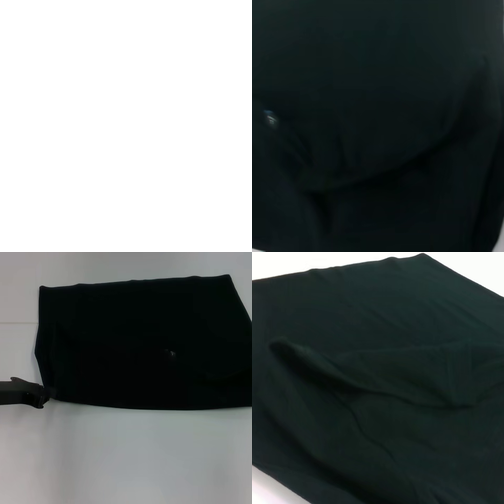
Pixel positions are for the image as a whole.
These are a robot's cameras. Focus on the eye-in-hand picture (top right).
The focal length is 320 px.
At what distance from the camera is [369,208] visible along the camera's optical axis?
28.0cm

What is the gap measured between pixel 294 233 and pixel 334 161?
0.08m

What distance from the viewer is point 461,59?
320 mm

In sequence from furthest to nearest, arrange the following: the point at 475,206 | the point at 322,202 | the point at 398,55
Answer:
the point at 398,55 → the point at 322,202 → the point at 475,206

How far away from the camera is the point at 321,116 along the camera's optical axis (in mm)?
328

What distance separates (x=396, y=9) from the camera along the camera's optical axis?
1.311 feet

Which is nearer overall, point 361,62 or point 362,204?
point 362,204

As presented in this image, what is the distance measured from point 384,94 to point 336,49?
0.09 meters

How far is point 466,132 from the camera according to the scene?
28.0cm

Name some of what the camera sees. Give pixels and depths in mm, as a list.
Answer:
- shirt (366, 105): 323 mm

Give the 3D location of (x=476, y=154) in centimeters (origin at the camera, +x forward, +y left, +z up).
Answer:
(27.1, -8.3, -2.4)

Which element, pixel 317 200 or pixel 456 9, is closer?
pixel 317 200

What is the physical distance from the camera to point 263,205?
32.5cm

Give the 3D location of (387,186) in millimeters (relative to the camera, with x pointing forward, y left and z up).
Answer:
(284, -8, -54)

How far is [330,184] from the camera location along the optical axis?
302 millimetres

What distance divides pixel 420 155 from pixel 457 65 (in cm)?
10.1

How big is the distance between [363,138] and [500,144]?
126 mm

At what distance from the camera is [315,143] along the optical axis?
0.32 metres
